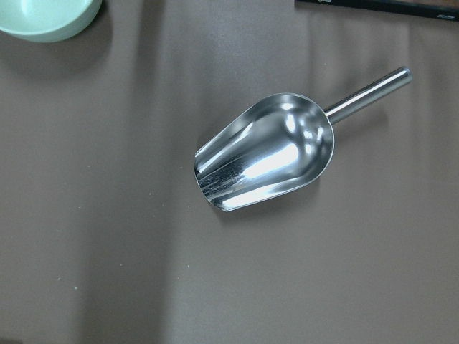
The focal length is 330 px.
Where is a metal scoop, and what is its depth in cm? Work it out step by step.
Pixel: (265, 154)
Opposite edges: (292, 93), (320, 174)
Size in the image = sqrt((320 - 292)**2 + (174 - 93)**2) = 86 px
Real size ~ 8.6 cm
Depth = focal length * real size / size in the image = 330 * 8.6 / 86 = 33.0 cm
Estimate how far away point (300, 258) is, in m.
0.36
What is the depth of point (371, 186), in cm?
36.8
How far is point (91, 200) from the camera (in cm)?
35.3
